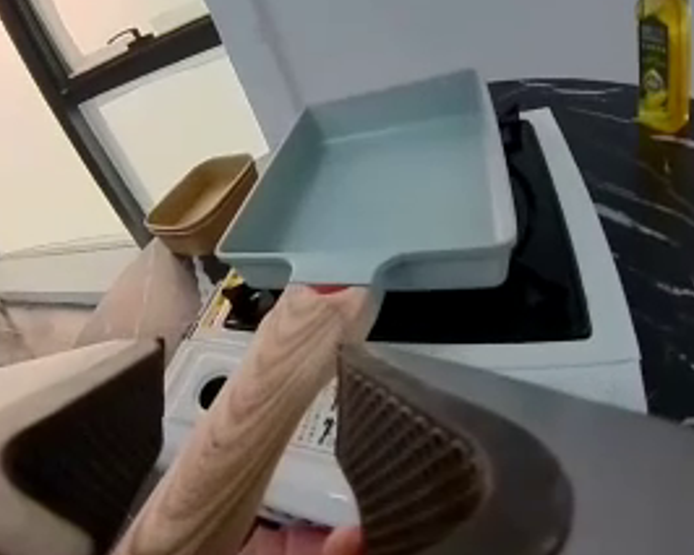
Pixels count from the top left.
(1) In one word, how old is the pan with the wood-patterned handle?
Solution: Unknown
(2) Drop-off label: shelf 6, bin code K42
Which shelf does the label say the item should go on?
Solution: Shelf 6
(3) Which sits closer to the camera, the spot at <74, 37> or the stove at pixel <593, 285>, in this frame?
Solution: That's the stove at pixel <593, 285>.
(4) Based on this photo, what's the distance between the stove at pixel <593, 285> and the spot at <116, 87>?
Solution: Best guess: 1.525m.
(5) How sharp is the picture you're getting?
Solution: It is somewhat soft and low in resolution, though the main objects are still clear.
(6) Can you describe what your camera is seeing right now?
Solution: A pale blue-green rectangular pan with a wood-patterned handle is held up over a portable stove with a black top and white body. Brown containers sit near a window on the left, and a bottle of yellow liquid stands on a dark, white-veined surface on the right. Two dark ribbed gripper fingers show in the foreground.
